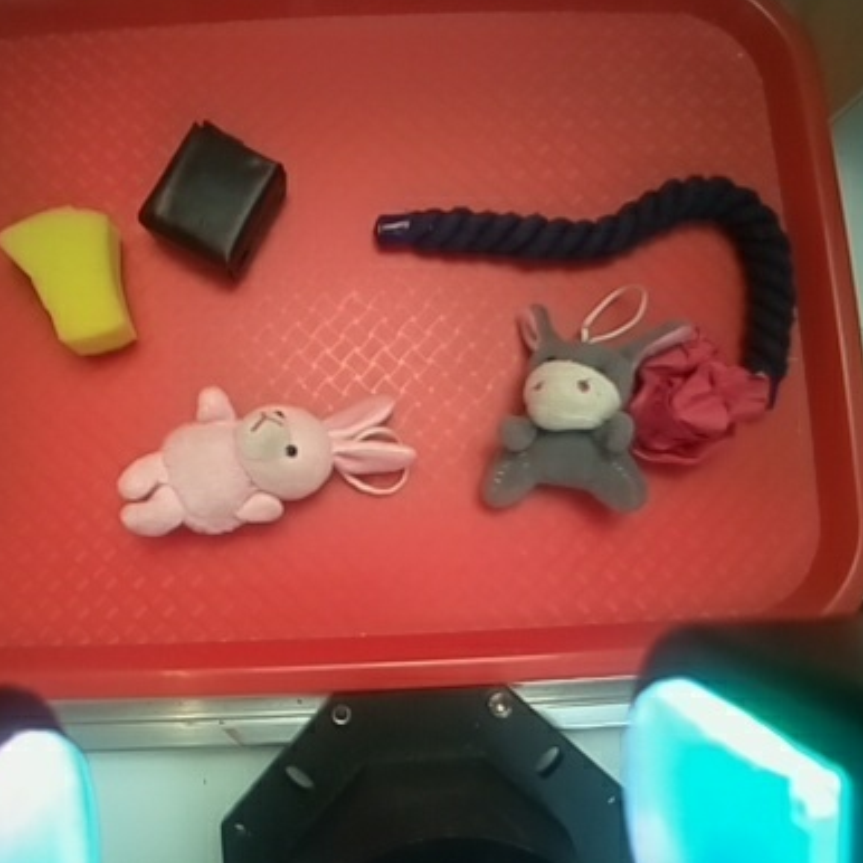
<question>relative to the pink plush at (x=238, y=466), is the yellow sponge at (x=72, y=280) left or right in the picture?</question>
<answer>left</answer>
<question>Looking at this image, is the black box at (x=211, y=197) narrow enough for a gripper whose fingers open to 2.9 cm?</question>
<answer>no</answer>
<question>In the photo, does the black box at (x=211, y=197) lie right or left of the red tray at (x=363, y=640)?</question>
<answer>left</answer>
<question>For grasp planning: is the width of the yellow sponge at (x=72, y=280) less than 8 cm?</question>
<answer>yes</answer>
